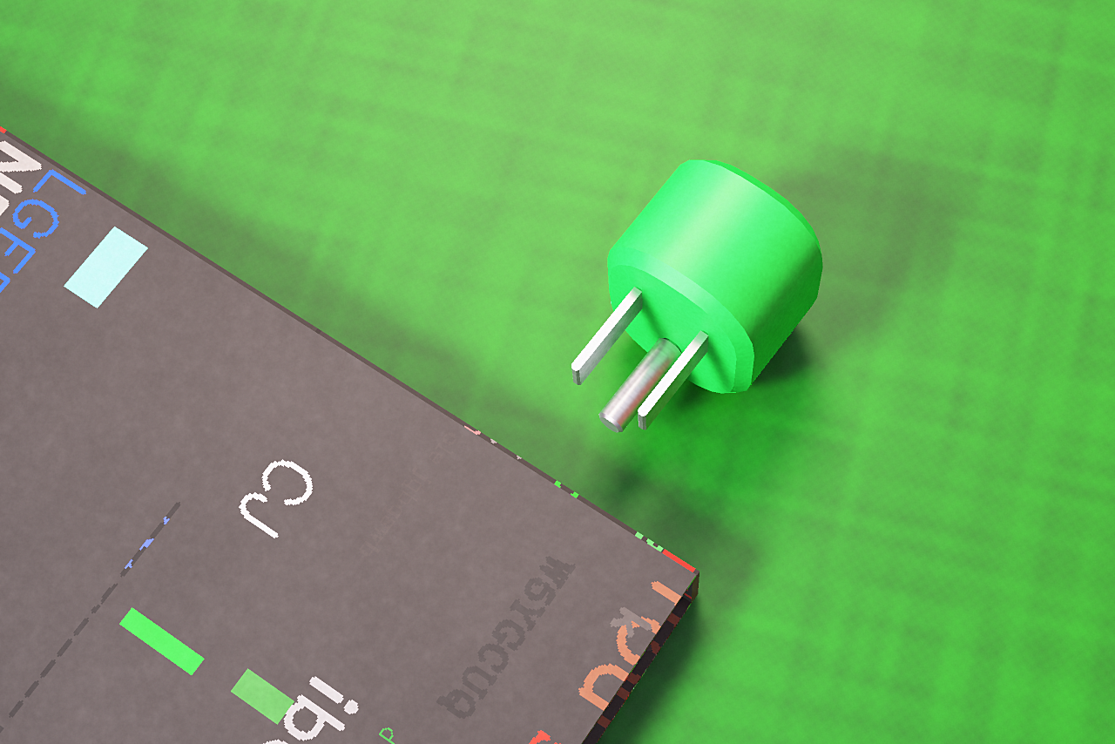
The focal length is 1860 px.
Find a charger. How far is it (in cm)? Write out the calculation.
Position in the image: (704, 288)
Endpoints: (601, 420), (776, 192)
Size in the image = sqrt((776 - 601)^2 + (420 - 192)^2) = 287 px
Physical size ≈ 4.5 cm
Distance = focal length * physical size / size in the image = 1860 * 4.5 / 287 = 29.2 cm
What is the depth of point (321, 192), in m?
0.330
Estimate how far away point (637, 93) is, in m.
0.335
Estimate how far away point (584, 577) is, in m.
0.286
